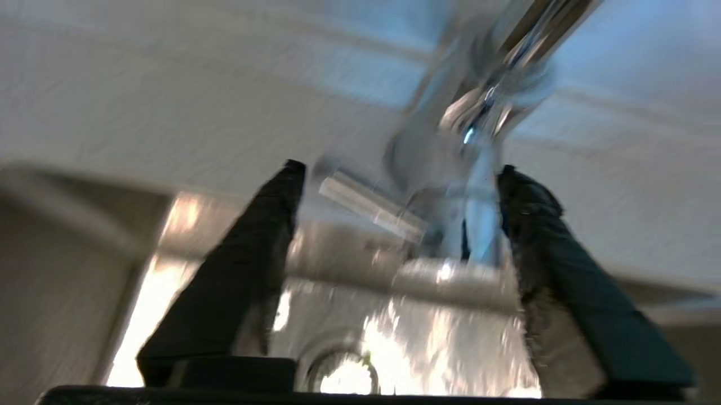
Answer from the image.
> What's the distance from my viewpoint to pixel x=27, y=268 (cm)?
About 24.5 centimeters.
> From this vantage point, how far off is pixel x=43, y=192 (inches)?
9.1 inches, roughly.
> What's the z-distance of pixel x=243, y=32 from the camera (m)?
About 0.213 meters.
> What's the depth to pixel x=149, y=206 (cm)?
It's roughly 25.0 centimeters from the lens.
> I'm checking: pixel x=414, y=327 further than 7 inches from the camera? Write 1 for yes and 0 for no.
1
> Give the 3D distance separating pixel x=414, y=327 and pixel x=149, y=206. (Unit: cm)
Straight line: 29.3 centimeters.
